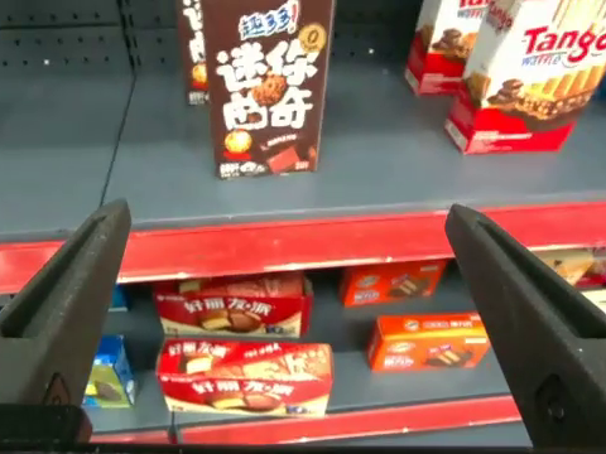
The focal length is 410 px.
1. Tell me the distance from the viewpoint to the surface at [373, 410]. Answer in a sentence.
The camera is 65.8 centimetres from the surface at [373, 410].
2. i need the depth for the tall brown biscuit box located at [264, 82]
Tell me briefly.
30.5 centimetres, roughly.
3. What is the depth separation between the surface at [261, 149] and the surface at [102, 120], the farther of the two? Tell me briefly.
Looks like 7.3 centimetres.
